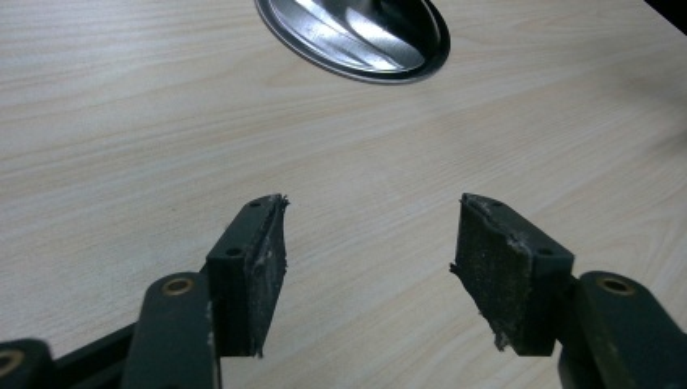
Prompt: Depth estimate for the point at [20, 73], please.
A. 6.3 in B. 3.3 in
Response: A. 6.3 in

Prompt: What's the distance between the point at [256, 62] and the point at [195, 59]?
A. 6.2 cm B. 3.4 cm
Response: B. 3.4 cm

